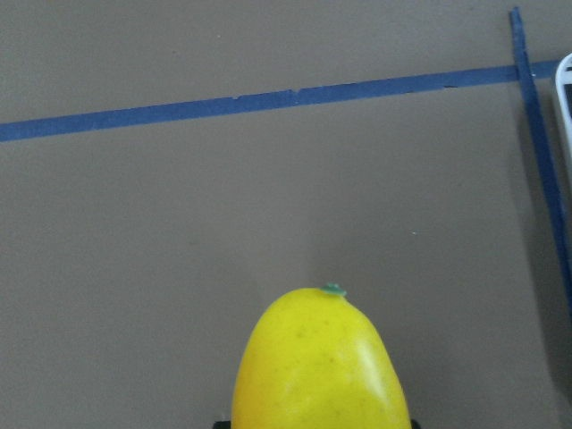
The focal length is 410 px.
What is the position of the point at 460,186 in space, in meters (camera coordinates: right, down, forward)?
(0.097, -0.017, 0.229)

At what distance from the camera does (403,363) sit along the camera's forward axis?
0.216 metres

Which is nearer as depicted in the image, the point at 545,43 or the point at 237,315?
the point at 237,315

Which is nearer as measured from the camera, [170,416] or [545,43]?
[170,416]

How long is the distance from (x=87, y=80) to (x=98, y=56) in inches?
0.59

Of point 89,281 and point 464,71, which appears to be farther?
point 464,71

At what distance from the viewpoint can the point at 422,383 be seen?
215 millimetres

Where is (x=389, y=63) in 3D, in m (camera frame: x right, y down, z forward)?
(0.059, -0.087, 0.236)

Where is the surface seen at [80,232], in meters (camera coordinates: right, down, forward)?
(-0.107, 0.009, 0.217)

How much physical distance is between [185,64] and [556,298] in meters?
0.240

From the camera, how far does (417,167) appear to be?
229 mm

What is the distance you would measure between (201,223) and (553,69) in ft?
0.725

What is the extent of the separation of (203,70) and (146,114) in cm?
4.0

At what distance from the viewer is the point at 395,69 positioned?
9.29 inches

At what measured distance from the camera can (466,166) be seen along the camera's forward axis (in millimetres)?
231

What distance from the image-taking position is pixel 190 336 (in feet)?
0.702

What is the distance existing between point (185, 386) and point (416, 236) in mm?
144

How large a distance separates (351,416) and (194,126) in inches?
6.46

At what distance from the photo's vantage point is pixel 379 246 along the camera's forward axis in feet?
0.731

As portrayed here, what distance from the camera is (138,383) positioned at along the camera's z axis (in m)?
0.210

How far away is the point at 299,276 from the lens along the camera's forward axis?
21.9cm
